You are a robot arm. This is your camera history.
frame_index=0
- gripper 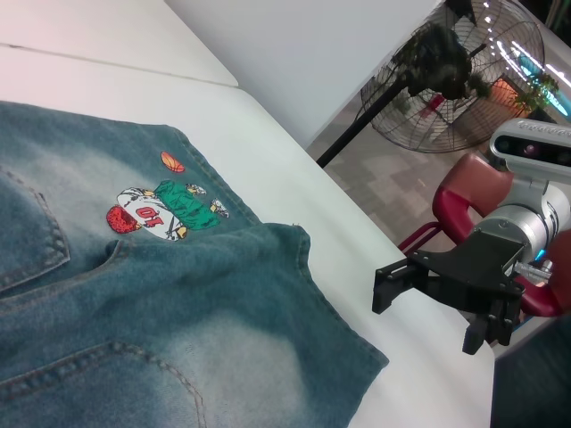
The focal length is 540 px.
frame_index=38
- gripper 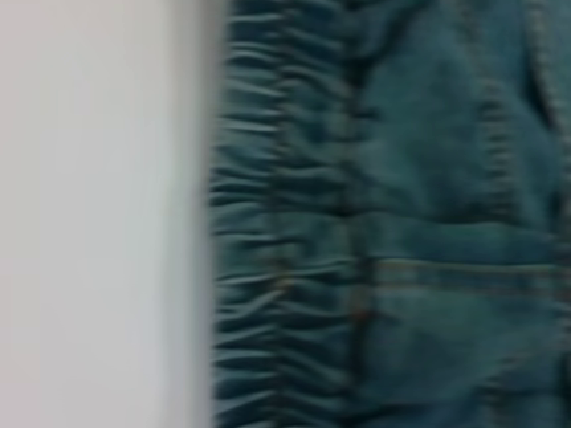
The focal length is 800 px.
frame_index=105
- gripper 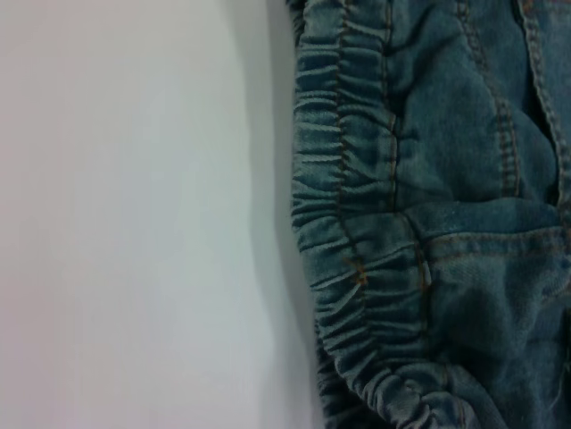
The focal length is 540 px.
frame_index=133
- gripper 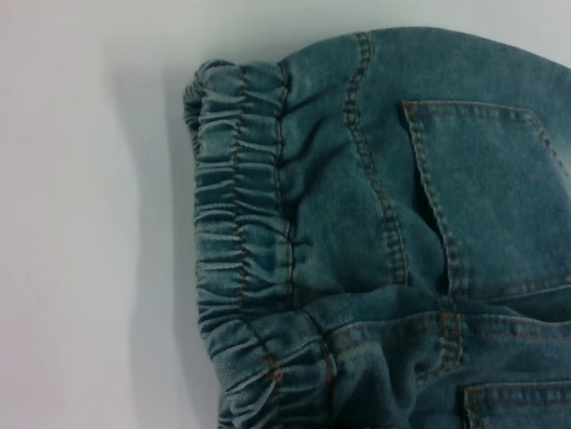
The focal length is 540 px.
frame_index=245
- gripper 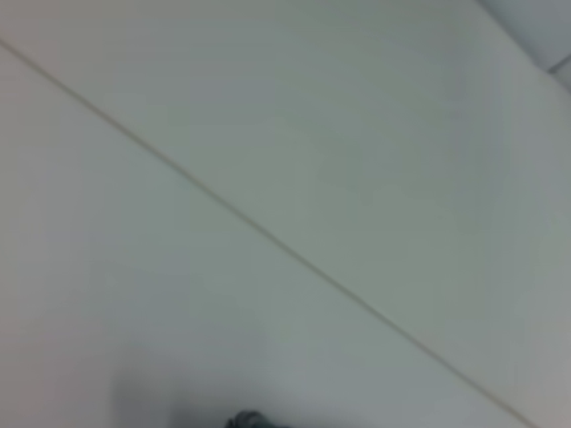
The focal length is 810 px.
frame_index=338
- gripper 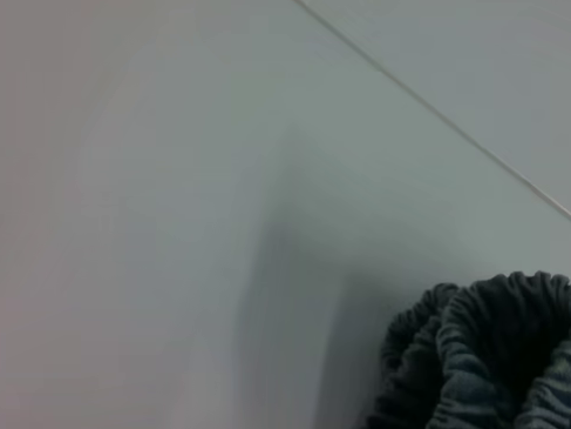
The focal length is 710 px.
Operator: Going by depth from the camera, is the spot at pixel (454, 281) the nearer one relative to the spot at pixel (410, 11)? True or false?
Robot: true
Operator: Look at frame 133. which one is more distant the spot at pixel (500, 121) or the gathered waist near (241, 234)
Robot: spot at pixel (500, 121)
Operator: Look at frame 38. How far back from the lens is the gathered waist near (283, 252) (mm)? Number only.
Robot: 231
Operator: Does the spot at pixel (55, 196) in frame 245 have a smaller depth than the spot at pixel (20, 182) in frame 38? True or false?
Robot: false
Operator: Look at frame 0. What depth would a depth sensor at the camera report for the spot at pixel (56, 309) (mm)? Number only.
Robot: 280
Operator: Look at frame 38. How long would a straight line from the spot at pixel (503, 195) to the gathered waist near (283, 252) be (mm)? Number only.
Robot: 88
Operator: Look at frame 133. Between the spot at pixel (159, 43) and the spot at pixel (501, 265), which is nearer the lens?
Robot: spot at pixel (159, 43)
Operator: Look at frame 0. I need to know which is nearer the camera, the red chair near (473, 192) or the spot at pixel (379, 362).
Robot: spot at pixel (379, 362)
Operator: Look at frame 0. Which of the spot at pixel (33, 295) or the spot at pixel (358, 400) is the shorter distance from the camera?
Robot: spot at pixel (33, 295)
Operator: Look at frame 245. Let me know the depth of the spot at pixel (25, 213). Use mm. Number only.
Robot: 271
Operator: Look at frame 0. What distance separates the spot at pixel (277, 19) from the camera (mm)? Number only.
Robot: 907
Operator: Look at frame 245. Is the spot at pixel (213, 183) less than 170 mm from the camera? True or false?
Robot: false
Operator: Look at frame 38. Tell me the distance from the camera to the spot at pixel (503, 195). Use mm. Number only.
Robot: 274
